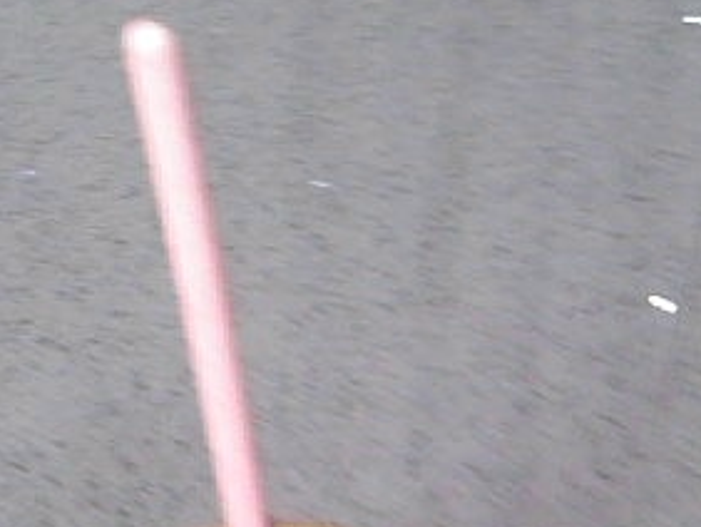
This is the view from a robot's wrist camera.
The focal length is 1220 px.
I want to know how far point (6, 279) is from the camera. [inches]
19.0
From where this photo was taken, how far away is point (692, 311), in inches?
16.8
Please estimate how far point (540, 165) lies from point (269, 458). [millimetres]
176
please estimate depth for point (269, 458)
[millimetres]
402
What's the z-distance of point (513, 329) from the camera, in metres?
0.432
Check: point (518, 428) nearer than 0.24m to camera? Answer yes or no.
no
